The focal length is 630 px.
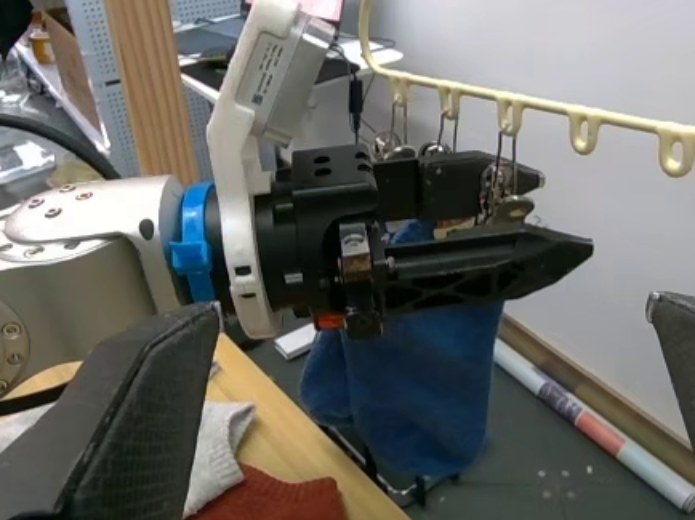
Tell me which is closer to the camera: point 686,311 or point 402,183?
point 686,311

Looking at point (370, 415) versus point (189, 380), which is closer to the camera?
point (189, 380)

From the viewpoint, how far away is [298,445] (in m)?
0.416

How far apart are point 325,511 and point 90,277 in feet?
0.763

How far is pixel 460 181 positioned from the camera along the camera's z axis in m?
0.251

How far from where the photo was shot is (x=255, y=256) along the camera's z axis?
21.0 cm

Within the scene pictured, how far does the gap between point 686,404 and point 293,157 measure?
169 mm

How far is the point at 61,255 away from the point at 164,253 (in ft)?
0.102

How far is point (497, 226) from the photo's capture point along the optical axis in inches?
8.79

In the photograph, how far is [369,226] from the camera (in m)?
0.214

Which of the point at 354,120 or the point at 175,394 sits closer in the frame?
the point at 175,394

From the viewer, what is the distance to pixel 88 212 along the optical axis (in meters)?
0.214

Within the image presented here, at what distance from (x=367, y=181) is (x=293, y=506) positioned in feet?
0.797

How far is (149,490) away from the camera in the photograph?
77 mm

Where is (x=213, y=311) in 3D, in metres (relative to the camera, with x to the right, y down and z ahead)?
(-0.022, 0.009, 0.107)

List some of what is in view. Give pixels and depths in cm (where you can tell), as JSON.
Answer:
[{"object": "light grey sock", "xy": [218, 452], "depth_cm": 39.3}, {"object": "blue fabric sock", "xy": [425, 367]}]

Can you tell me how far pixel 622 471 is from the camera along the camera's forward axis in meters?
1.154

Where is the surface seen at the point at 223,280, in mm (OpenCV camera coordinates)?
(-43, 7, 223)
